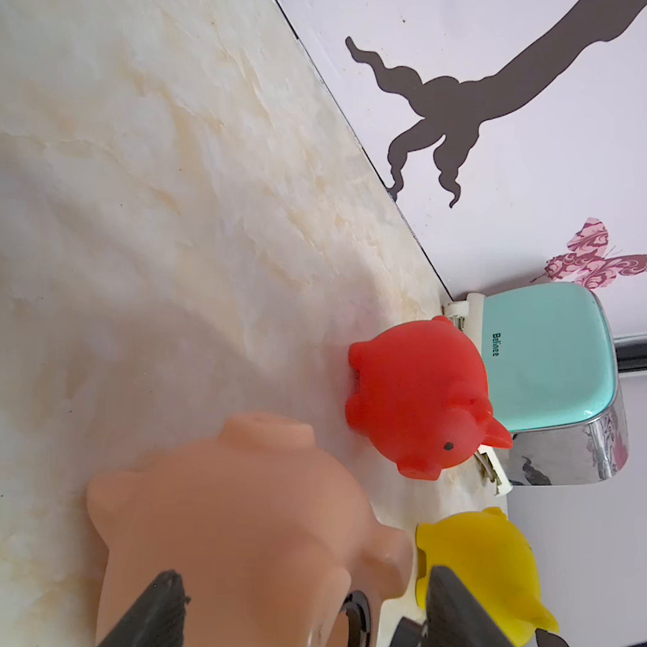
### If the red piggy bank at <418, 405> and the peach-pink piggy bank at <248, 511> swapped places, which one would move rightward in the picture, the red piggy bank at <418, 405> or the peach-pink piggy bank at <248, 511>?
the peach-pink piggy bank

### Would a hand coming straight in from the left edge of the frame pass the peach-pink piggy bank at <248, 511>'s horizontal position before reaching the red piggy bank at <418, 405>'s?
yes

